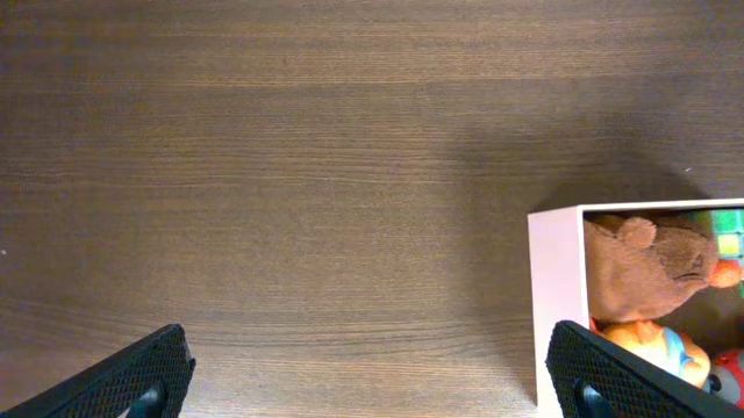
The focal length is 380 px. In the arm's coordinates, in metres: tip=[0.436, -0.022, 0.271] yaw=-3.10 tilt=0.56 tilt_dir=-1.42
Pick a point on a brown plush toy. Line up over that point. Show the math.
Brown plush toy: at (652, 259)
Where the gripper would land: (392, 274)
Offset right in the picture ≈ 0.196 m
Offset up in the picture ≈ 0.019 m
Picture right, in the arm's axes = (cos(yaw), sin(yaw)) = (cos(-3.10), sin(-3.10)) = (-0.999, -0.042)
Picture up, in the arm's axes = (-sin(yaw), cos(yaw)) = (0.042, -0.999)
Move = offset right · picture right + offset up · picture up = 0.196 · (-0.999, -0.042) + 0.019 · (0.042, -0.999) = (-0.195, -0.027) m
Target = tip + move = (0.436, -0.022) + (-0.195, -0.027) = (0.241, -0.049) m
Distance to move = √((-0.195)² + (-0.027)²) = 0.197 m
Already lined up (within 0.02 m)? 0.197 ≥ 0.02, so no
